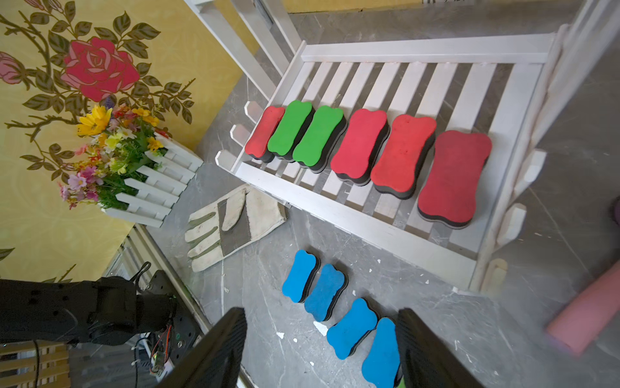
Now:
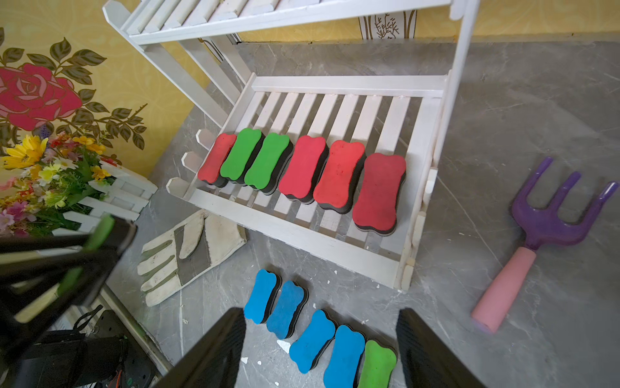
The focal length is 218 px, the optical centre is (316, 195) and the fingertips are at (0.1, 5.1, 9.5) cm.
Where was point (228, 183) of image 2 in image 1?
[275, 158]
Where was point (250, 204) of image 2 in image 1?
[297, 182]
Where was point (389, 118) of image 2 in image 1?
[466, 89]
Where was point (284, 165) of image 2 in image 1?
[335, 141]
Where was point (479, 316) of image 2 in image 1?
[556, 332]
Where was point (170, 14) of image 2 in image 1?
out of view
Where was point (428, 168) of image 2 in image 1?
[524, 150]
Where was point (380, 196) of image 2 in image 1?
[455, 181]
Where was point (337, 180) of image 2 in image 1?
[401, 161]
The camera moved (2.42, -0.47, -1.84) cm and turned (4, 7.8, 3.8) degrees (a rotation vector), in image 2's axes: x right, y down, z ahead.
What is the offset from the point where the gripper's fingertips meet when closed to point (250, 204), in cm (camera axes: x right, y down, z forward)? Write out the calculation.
Match in image 1: (297, 182)
Lens distortion: small
Without the rotation = (297, 182) rotated by (-4, -7.8, -3.8) degrees = (266, 199)
Shift in x = 266 − 250 = 16 px
Pixels from centre = 266 − 316 = -50 px
Depth = (focal length × move right − pixels from centre × move ahead) ÷ shift = (218 × 2.42 − (-50) × (-1.84)) ÷ 16 = (527.56 − 92) ÷ 16 = 435.56 ÷ 16 = 27.2 cm
Right of the camera = (x − centre x) × depth ÷ focal length = (250 − 316) × 27.2 ÷ 218 = -8.2 cm
Down from the camera = (y − centre y) × depth ÷ focal length = (204 − 195) × 27.2 ÷ 218 = 1.1 cm
From the fingertips = (right, down, depth) − fingertips = (-8.2, 1.1, 27.2) − (0.1, 5.1, 9.5) = (-8.3, -4.0, 17.7) cm
Is that point where the fingertips would close? no
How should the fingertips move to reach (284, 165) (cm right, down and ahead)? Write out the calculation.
Match in image 1: (335, 141)
Lens distortion: small
Without the rotation = (335, 141) rotated by (-4, -7.8, -3.8) degrees = (302, 157)
Shift in x = 302 − 284 = 18 px
Pixels from centre = 302 − 316 = -14 px
Depth = (focal length × move right − pixels from centre × move ahead) ÷ shift = (218 × 2.42 − (-14) × (-1.84)) ÷ 18 = (527.56 − 25.76) ÷ 18 = 501.8 ÷ 18 = 27.9 cm
Right of the camera ≈ -4.1 cm
Down from the camera ≈ -3.5 cm
From the fingertips = (right, down, depth) − fingertips = (-4.1, -3.5, 27.9) − (0.1, 5.1, 9.5) = (-4.2, -8.6, 18.4) cm
Is that point where the fingertips would close? no
